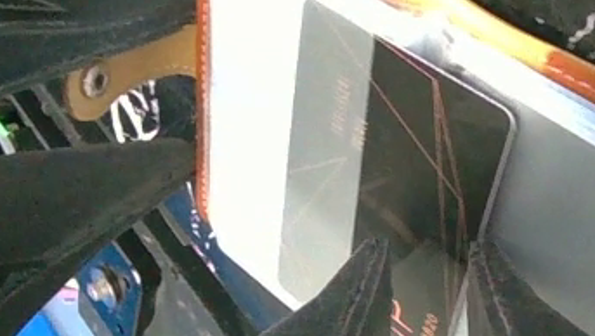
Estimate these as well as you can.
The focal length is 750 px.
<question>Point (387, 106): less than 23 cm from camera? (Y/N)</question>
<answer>Y</answer>
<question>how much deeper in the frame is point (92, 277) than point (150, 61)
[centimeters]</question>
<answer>15.4 cm</answer>
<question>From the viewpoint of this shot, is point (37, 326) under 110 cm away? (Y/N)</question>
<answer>Y</answer>
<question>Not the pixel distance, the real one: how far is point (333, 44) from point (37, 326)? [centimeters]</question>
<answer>38.1 cm</answer>
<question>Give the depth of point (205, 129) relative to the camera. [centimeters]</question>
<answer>21.0 cm</answer>
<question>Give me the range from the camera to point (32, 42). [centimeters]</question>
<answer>16.9 cm</answer>
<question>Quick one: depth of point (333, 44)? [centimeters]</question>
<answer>15.6 cm</answer>
